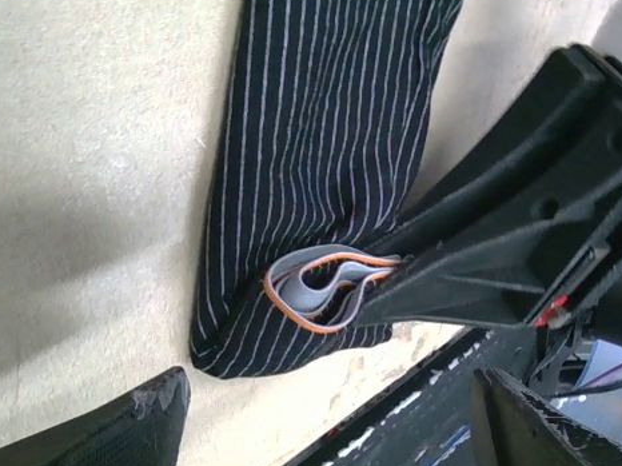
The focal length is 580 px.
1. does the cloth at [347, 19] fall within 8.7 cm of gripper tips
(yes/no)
No
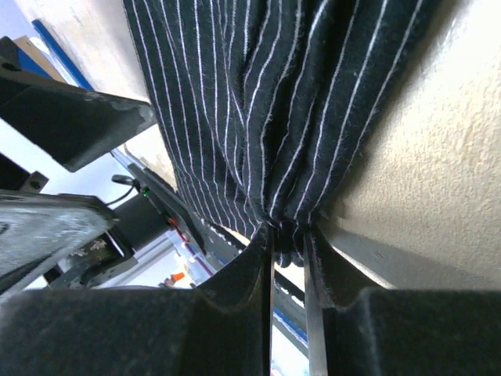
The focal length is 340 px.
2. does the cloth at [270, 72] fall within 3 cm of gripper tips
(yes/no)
No
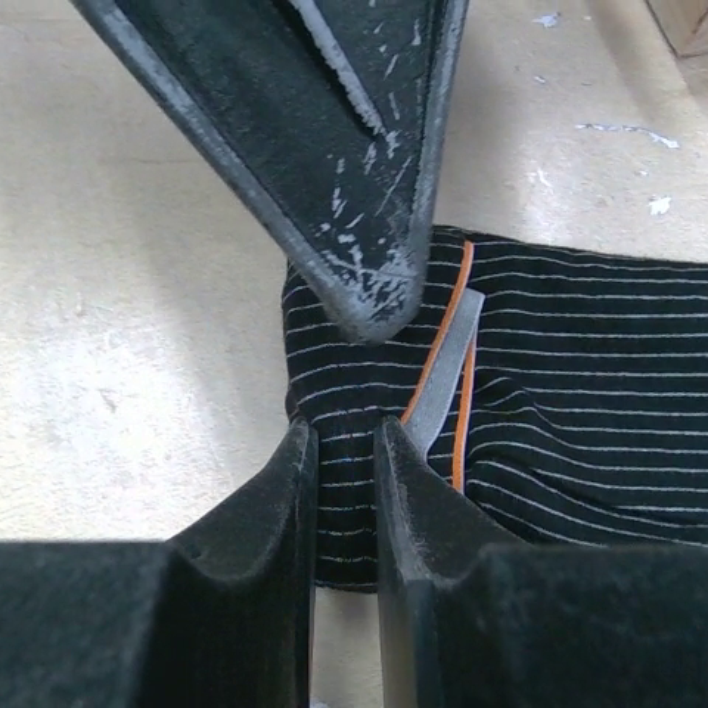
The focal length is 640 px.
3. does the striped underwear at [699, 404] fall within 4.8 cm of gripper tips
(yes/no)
No
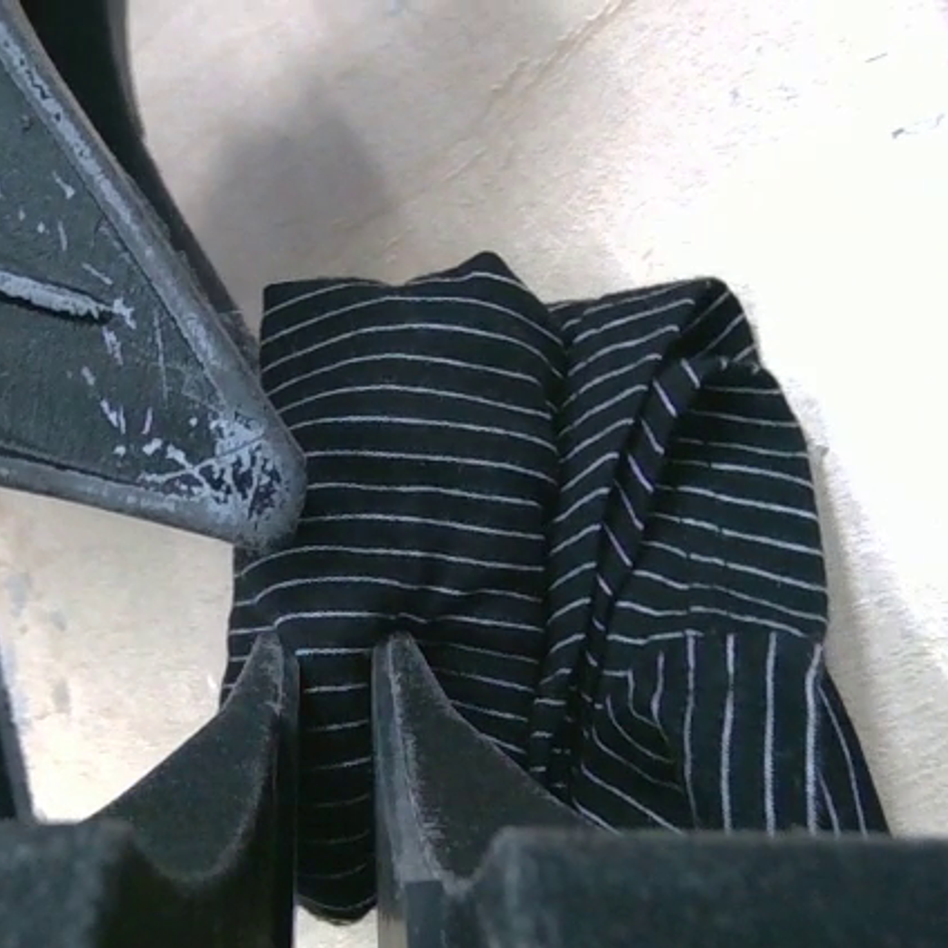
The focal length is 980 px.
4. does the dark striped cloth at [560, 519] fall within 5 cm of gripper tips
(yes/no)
Yes
